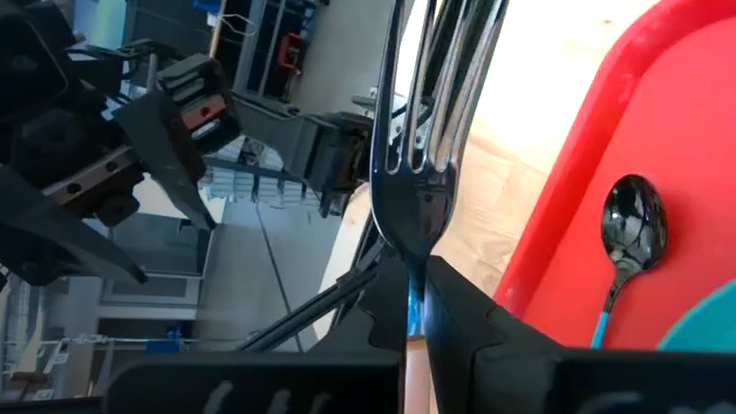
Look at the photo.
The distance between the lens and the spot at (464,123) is 4.1 inches.
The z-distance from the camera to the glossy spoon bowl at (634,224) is 9.4 inches.
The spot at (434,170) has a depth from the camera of 4.2 inches.
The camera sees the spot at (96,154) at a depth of 7.9 inches.
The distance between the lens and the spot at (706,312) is 7.3 inches.
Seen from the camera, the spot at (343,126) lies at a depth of 16.2 inches.
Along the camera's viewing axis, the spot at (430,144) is 4.1 inches out.
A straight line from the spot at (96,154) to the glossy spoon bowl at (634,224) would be 12.5 inches long.
